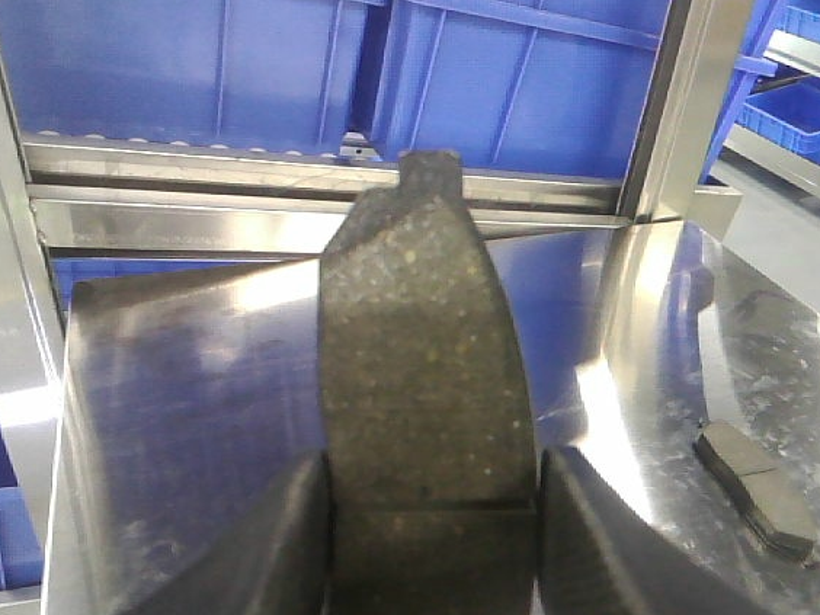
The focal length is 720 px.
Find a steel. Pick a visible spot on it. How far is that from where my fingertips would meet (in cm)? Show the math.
Where the fingertips would meet: pixel (437, 496), depth ≈ 12.0 cm
Steel: pixel (702, 38), depth ≈ 68.4 cm
Ahead = object depth − fingertip depth = 68.4 − 12.0 = 56.4 cm
Right of the fingertips ≈ 25.2 cm
Down from the fingertips ≈ -29.2 cm
Straight-line distance = √(ahead² + right² + down²) = √(56.4² + 25.2² + (-29.2)²) = 68.3 cm
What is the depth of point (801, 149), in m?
3.168
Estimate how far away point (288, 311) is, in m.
0.578
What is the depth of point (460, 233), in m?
0.108
